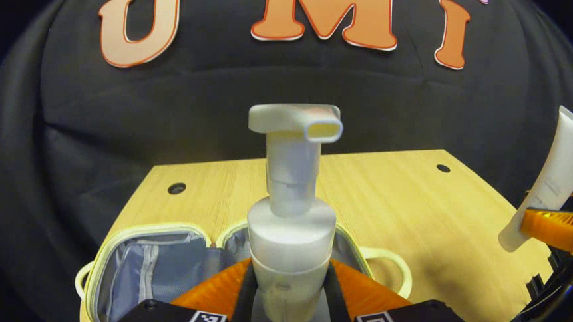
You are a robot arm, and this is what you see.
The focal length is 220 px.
farthest of the suitcase handle at (391, 258) and the white pump bottle at (290, 225) = suitcase handle
farthest of pixel (416, 71) and the open pale-yellow suitcase at (149, 265) = pixel (416, 71)
farthest of pixel (120, 203) and pixel (404, 88) = pixel (120, 203)
